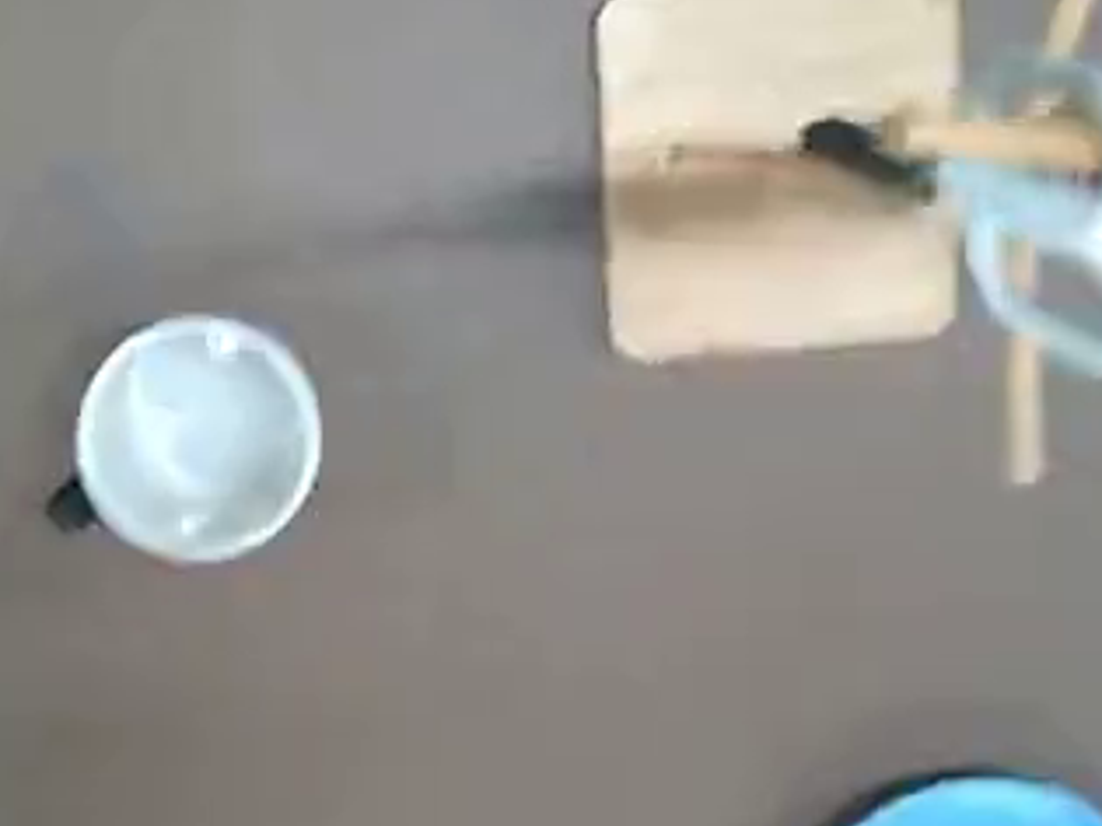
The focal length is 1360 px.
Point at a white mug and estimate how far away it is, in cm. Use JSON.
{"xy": [201, 439], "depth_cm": 61.9}
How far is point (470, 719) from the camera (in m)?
0.661
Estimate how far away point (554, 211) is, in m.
0.611
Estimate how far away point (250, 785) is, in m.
0.662
